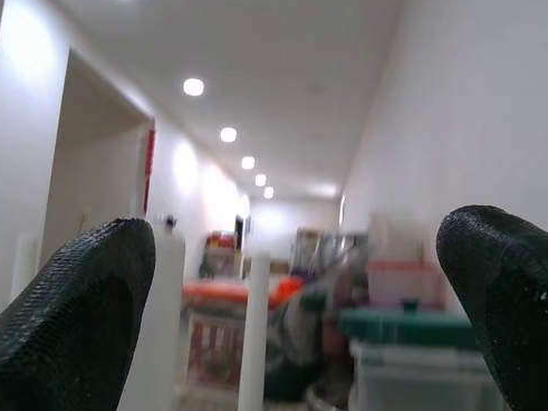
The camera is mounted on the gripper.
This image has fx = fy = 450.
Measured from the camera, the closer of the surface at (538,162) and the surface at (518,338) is the surface at (518,338).
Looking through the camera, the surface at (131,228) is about 0.089 metres away.
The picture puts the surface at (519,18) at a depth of 0.877 metres.
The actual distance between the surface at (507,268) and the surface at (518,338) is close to 0.011 metres.
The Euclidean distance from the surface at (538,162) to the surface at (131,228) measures 0.870 metres.
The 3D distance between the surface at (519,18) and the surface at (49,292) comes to 1.033 metres.
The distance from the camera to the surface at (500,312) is 0.078 metres.
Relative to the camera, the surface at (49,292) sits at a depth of 0.066 metres.
